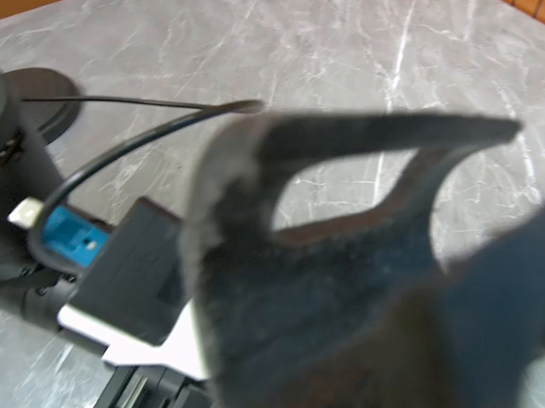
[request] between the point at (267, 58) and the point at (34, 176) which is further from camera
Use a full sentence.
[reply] Comparing how far the point at (267, 58) and the point at (34, 176) are from the camera, the farther is the point at (267, 58).
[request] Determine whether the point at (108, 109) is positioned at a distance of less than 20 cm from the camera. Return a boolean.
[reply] false
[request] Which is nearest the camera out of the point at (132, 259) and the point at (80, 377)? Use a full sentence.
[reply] The point at (132, 259) and the point at (80, 377) differ in depth, and the closer of them is the point at (132, 259).
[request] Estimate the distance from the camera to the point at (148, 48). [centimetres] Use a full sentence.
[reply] The distance from the camera to the point at (148, 48) is 45.2 cm.
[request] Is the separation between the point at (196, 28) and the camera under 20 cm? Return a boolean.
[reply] false
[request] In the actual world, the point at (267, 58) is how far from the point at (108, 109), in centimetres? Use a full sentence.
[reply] Between the point at (267, 58) and the point at (108, 109), the distance is 16.9 cm.
